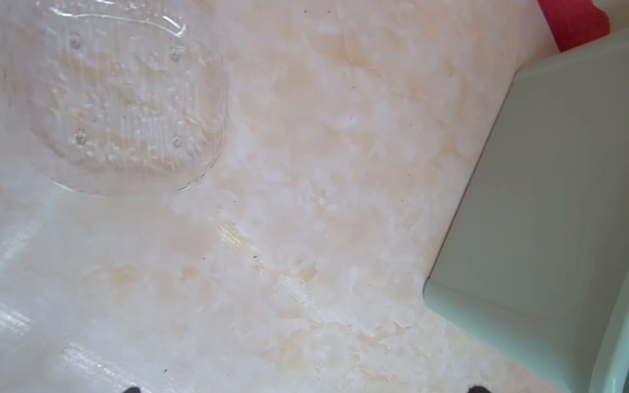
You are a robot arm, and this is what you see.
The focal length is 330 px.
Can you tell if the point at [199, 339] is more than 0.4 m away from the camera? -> No
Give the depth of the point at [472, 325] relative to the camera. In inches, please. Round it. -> 13 in, roughly.
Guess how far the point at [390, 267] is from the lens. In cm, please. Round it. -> That's 37 cm.
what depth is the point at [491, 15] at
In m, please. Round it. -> Looks like 0.41 m.
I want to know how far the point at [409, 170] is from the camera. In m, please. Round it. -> That's 0.37 m.
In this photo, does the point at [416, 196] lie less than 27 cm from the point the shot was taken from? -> No
